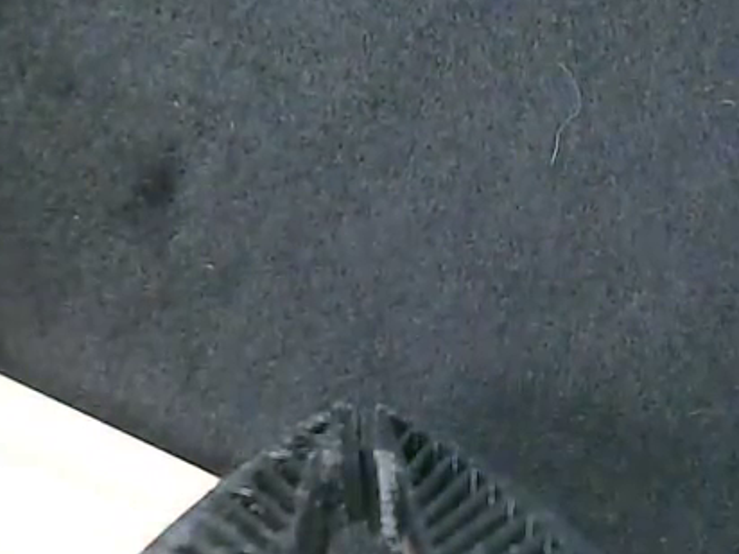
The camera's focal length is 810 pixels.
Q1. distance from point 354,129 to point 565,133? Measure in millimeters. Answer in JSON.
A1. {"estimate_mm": 45}

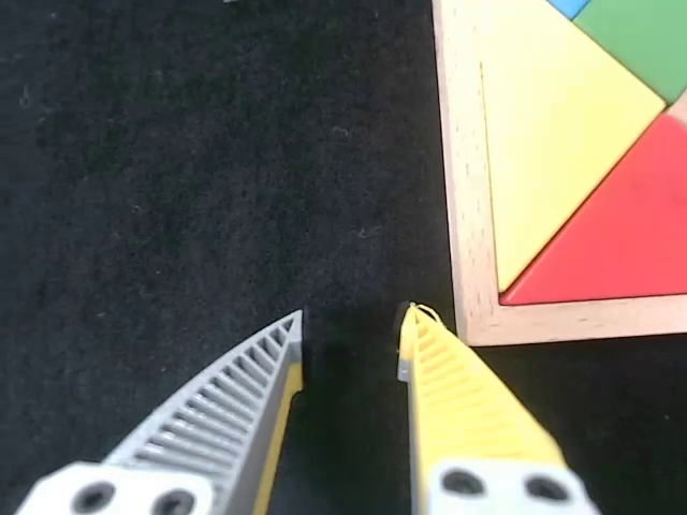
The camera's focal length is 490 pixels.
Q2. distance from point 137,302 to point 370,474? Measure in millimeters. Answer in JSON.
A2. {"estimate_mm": 82}

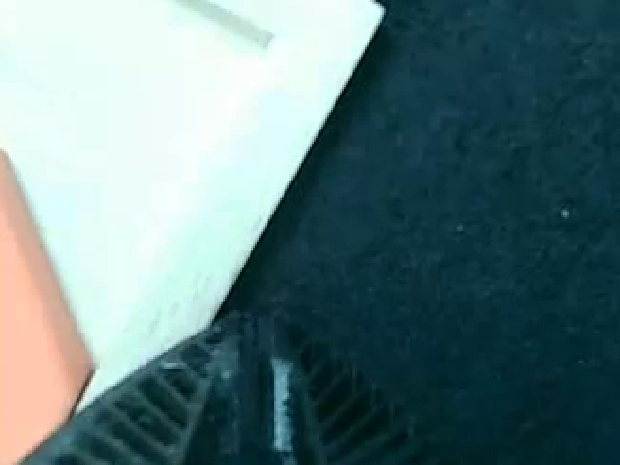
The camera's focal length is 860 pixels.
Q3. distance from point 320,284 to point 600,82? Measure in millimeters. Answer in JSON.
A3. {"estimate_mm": 46}

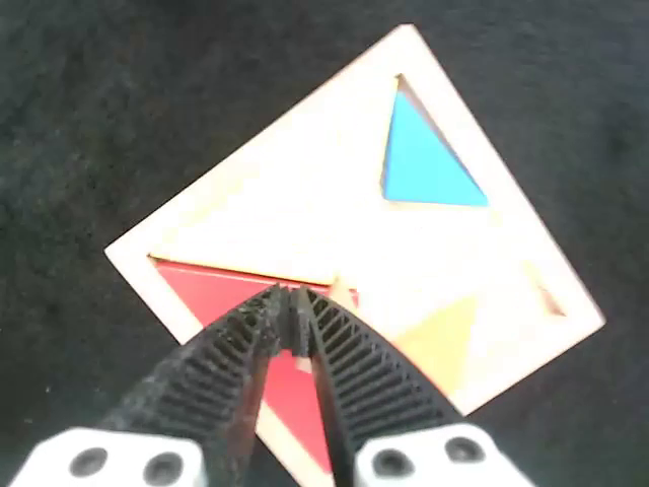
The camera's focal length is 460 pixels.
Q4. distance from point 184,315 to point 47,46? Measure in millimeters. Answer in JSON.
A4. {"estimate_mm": 101}

